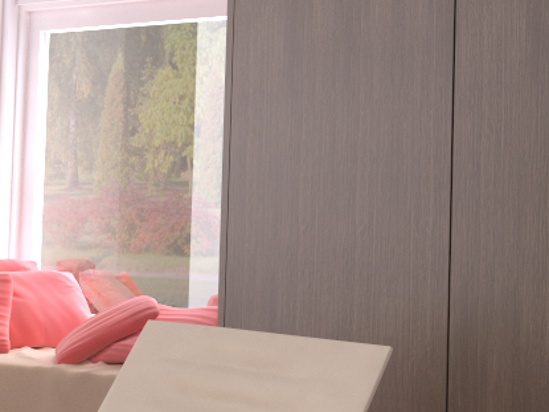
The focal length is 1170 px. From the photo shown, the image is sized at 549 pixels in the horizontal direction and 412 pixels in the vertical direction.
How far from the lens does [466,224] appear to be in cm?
308

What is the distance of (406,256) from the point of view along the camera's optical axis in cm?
316

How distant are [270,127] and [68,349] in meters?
1.02

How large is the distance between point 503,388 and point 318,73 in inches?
39.1

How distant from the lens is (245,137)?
3409 mm

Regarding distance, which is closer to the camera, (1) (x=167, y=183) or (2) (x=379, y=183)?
(2) (x=379, y=183)

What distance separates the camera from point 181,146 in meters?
4.37

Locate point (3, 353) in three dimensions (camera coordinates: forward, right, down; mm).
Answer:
(4033, -938, 507)

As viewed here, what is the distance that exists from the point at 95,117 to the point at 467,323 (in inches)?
79.5

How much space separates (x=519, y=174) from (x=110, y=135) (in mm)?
1970

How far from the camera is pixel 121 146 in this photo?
4498mm

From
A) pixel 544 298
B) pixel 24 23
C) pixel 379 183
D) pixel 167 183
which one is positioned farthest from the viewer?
pixel 24 23

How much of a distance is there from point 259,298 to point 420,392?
537 mm

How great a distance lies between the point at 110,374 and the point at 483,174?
1314 mm

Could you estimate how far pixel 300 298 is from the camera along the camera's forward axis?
10.8 ft

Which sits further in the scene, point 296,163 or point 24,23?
point 24,23

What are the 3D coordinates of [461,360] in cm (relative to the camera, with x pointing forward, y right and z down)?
(308, 48, 40)

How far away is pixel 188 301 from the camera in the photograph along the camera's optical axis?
4326 mm

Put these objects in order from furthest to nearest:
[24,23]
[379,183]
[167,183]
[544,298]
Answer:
1. [24,23]
2. [167,183]
3. [379,183]
4. [544,298]

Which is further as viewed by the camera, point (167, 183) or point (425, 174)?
point (167, 183)

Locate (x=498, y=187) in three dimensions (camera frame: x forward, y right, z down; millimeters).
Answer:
(3048, 574, -48)

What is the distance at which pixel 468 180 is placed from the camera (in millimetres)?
3085

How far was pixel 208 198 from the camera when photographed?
4305 millimetres
